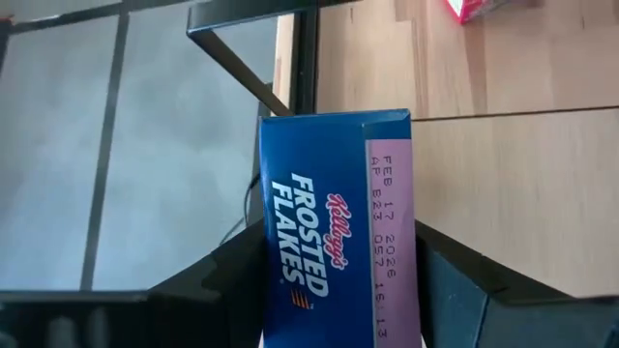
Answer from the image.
Should the arm shift up or down, in the image from its camera, to be aimed at the blue cereal box at (333,227)?
A: up
B: down
A
sideways move needed to align with the blue cereal box at (333,227)? Measure in millimetres.
5 mm left
